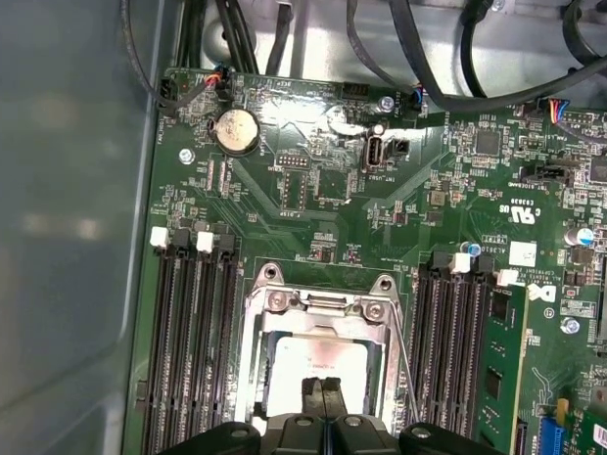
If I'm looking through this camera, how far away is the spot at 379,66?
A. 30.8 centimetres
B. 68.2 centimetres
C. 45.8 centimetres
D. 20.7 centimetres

D

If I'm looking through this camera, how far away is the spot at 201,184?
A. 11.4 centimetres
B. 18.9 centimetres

B

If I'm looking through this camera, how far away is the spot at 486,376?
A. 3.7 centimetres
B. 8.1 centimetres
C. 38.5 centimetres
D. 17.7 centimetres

D

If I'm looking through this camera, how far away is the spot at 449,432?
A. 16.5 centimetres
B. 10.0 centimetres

B

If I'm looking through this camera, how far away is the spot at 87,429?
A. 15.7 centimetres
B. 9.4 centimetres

A

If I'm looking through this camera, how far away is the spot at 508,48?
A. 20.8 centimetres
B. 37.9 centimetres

A

